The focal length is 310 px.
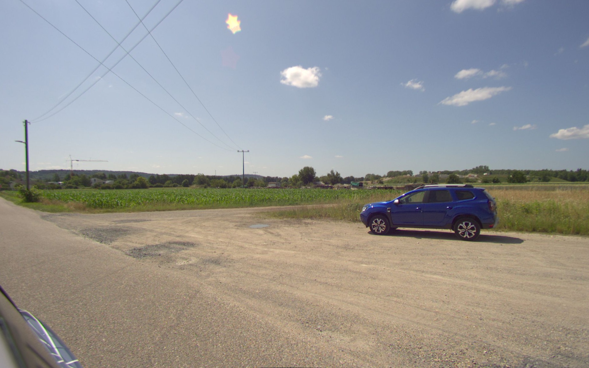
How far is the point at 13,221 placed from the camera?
15.5m

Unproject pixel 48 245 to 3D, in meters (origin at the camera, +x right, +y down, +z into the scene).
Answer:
(-6.97, 1.74, 8.83)

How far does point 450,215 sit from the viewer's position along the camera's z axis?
9.41 m

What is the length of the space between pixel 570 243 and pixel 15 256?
47.4ft

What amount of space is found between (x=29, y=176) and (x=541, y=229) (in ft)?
135

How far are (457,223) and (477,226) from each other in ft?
1.77

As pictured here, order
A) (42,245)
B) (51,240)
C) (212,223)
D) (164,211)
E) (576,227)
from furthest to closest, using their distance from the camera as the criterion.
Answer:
1. (164,211)
2. (212,223)
3. (576,227)
4. (51,240)
5. (42,245)

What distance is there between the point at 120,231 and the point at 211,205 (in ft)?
35.8

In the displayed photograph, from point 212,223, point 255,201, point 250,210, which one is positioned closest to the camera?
point 212,223

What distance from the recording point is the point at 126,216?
17609mm

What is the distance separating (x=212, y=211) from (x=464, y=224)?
15592 millimetres

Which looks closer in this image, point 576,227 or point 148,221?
point 576,227

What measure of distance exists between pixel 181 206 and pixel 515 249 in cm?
1959

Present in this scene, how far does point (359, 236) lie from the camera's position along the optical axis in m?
10.4

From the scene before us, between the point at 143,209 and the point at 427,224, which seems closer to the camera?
the point at 427,224

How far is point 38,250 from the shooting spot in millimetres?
7962

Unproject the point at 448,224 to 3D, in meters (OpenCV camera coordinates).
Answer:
(4.88, 1.24, 9.45)

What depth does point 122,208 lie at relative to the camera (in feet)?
75.8

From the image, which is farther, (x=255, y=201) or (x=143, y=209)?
(x=255, y=201)

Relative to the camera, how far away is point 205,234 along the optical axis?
1096 centimetres

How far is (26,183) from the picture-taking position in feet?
102

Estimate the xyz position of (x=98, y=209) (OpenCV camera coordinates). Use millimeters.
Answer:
(-12749, 1721, 20384)

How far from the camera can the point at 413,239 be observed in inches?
383
